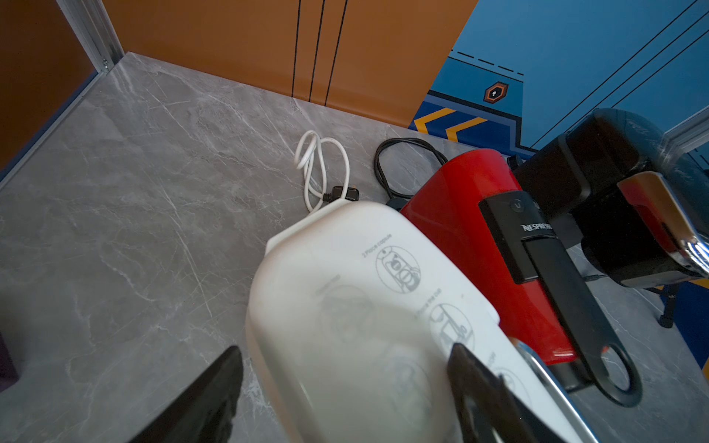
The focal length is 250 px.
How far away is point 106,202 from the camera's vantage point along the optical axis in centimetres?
32.2

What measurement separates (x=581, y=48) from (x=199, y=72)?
0.70m

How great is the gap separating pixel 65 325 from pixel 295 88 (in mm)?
487

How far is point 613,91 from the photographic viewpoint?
50.4cm

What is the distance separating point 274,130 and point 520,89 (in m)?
0.50

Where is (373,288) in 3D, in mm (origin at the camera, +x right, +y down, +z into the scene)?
(11, 29, 107)

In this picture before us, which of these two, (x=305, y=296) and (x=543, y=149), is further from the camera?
(x=543, y=149)

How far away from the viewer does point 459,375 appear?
8.8cm

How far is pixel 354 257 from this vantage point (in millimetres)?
113

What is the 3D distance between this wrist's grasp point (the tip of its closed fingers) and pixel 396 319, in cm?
2.5

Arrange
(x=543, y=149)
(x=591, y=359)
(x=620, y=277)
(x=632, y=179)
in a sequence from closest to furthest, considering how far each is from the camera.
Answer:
(x=591, y=359) → (x=632, y=179) → (x=620, y=277) → (x=543, y=149)

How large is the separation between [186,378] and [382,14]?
548 millimetres

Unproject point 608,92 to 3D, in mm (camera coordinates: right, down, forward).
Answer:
(534, -239, 505)

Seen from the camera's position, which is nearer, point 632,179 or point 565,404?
point 565,404

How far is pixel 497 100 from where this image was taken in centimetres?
53.2

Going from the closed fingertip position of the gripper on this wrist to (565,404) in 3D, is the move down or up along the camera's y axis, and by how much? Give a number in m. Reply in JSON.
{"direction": "down", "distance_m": 0.026}

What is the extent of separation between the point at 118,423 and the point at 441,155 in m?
0.59

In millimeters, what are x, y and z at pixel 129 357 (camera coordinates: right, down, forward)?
(-224, 136, 256)

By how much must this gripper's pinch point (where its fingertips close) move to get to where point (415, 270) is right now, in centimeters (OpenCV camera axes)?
(3.2, -2.7, 2.0)

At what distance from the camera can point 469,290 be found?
0.386ft

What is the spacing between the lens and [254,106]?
47.2cm

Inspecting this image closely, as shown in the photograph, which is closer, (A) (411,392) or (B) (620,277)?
(A) (411,392)

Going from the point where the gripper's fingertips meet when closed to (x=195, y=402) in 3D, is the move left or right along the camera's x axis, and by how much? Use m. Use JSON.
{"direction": "left", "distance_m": 0.040}

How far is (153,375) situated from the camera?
254 millimetres

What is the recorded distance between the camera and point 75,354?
0.25 m

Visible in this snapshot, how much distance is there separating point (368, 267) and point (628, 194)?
310mm

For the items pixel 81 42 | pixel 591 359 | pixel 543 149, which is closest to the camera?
pixel 591 359
